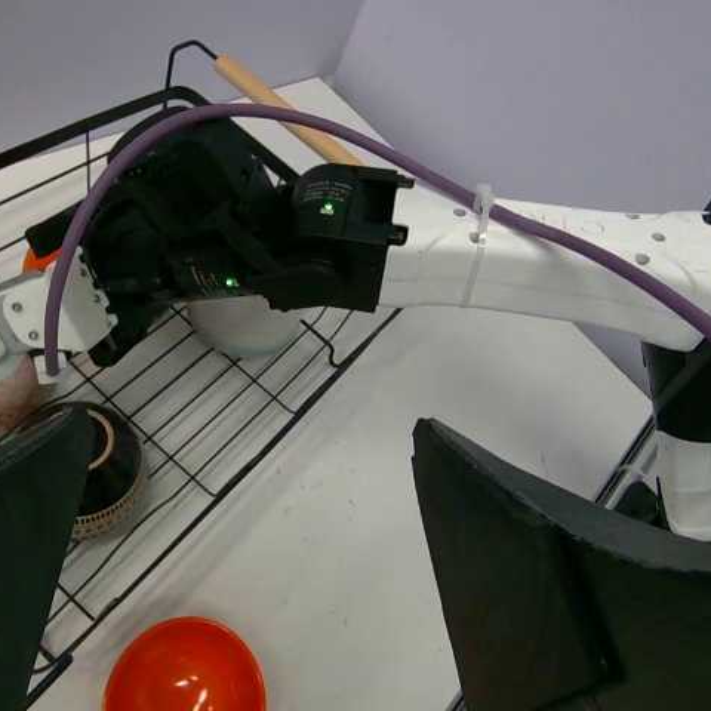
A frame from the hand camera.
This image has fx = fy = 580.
How much more forward travel do the fingers need to be level with the orange bowl located at (188, 665)? (in inches)

~0.6 in.

how much to nudge the hand left or right for the orange bowl located at (188, 665)
(in inches)

Left by 2.3 in.

